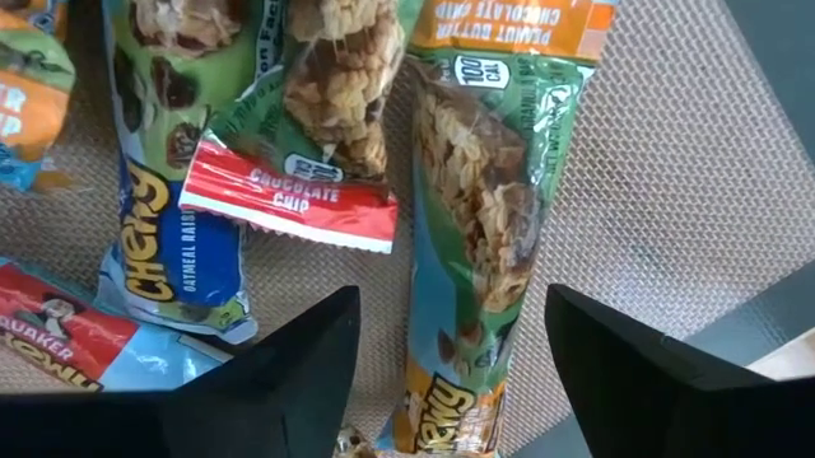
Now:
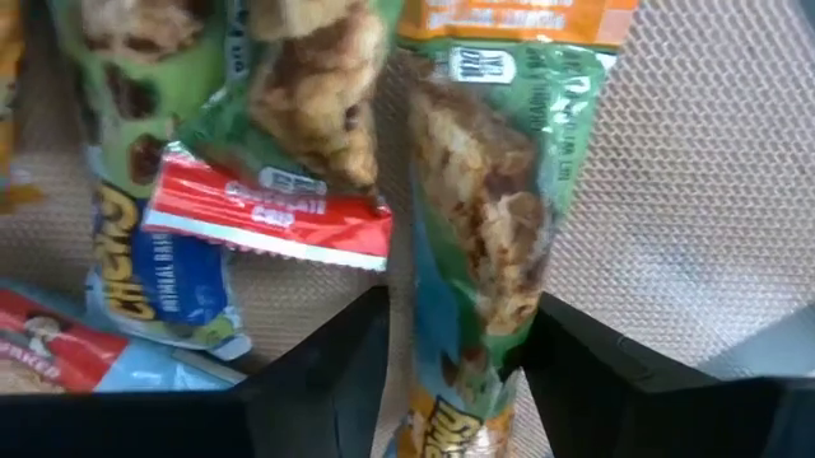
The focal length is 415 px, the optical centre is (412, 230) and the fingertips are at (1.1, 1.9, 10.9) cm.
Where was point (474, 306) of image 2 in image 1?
[470, 285]
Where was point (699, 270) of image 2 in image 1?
[665, 262]
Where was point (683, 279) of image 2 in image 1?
[651, 270]
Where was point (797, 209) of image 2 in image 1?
[746, 207]
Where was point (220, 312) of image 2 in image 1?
[233, 295]
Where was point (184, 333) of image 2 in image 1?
[198, 315]
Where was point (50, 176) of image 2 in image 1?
[77, 165]
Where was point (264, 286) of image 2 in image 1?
[270, 275]
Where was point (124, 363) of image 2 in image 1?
[133, 346]
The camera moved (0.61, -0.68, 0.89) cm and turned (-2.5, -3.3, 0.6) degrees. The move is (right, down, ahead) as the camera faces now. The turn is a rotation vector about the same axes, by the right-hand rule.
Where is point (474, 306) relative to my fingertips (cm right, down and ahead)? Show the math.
Match in image 1: (470, 285)
Lens distortion: small
With the camera's turn undone = (470, 285) rotated by (2.5, 3.3, -0.6) degrees = (495, 266)
Disparity in y = 266 - 306 = -40 px
Pixels from centre = 266 - 230 = 36 px
Depth = (focal length · move down - pixels from centre · move ahead) / disparity = (415 · (-0.68) - 36 · 0.89) / (-40) = (-282.2 - 32.04) / (-40) = -314.24 / (-40) = 7.9 cm
Right of the camera = (x - centre x) · depth / focal length = (474 - 412) · 7.9 / 415 = 1.2 cm
Down from the camera = (y - centre y) · depth / focal length = (306 - 230) · 7.9 / 415 = 1.4 cm
Offset = (right, down, depth) - fingertips = (1.2, 1.4, 7.9) - (1.1, 1.9, 10.9) = (0.1, -0.5, -3.0) cm
Between the fingers? maybe
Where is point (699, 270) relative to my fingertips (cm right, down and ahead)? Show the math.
Match in image 1: (665, 262)
Lens distortion: small
With the camera's turn undone = (665, 262) rotated by (2.5, 3.3, -0.6) degrees = (699, 242)
Disparity in y = 242 - 270 = -28 px
Pixels from centre = 242 - 230 = 12 px
Depth = (focal length · move down - pixels from centre · move ahead) / disparity = (415 · (-0.68) - 12 · 0.89) / (-28) = (-282.2 - 10.68) / (-28) = -292.88 / (-28) = 10.5 cm
Right of the camera = (x - centre x) · depth / focal length = (699 - 412) · 10.5 / 415 = 7.3 cm
Down from the camera = (y - centre y) · depth / focal length = (270 - 230) · 10.5 / 415 = 1.0 cm
Offset = (right, down, depth) - fingertips = (7.3, 1.0, 10.5) - (1.1, 1.9, 10.9) = (6.2, -0.9, -0.4) cm
Between the fingers? no
